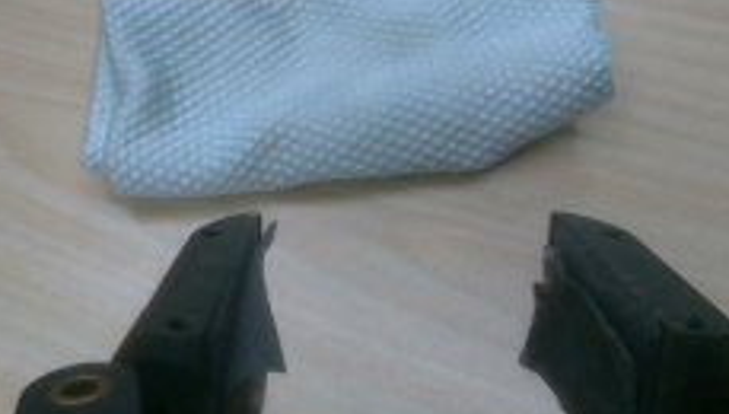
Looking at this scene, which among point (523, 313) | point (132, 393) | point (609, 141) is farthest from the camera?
point (609, 141)

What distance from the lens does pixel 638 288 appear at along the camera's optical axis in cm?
7.9

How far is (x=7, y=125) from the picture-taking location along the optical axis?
197 millimetres

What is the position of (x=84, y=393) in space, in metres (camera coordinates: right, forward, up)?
(-0.028, 0.067, -0.018)

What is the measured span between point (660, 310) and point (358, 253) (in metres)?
0.105

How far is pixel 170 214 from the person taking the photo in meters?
0.181

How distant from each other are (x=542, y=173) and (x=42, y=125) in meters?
0.140

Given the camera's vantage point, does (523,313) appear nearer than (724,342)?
No

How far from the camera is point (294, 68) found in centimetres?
18.8

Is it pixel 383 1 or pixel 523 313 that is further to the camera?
pixel 383 1

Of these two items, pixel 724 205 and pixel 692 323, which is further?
pixel 724 205

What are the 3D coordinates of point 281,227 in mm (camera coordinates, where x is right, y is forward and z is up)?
(-21, 178, -5)

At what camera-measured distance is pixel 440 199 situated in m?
0.180

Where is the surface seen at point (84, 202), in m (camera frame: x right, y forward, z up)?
(-0.076, 0.184, 0.001)

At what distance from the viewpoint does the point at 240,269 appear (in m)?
0.085

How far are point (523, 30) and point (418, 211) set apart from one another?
5.8 cm

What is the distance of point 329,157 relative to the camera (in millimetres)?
175

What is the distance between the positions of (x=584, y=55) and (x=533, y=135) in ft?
0.076

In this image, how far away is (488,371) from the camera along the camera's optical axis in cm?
15.9

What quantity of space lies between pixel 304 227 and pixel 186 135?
0.039m

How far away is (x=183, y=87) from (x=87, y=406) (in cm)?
13.5

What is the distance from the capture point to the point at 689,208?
175mm

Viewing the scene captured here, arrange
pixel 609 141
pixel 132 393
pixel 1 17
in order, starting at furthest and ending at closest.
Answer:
pixel 1 17
pixel 609 141
pixel 132 393
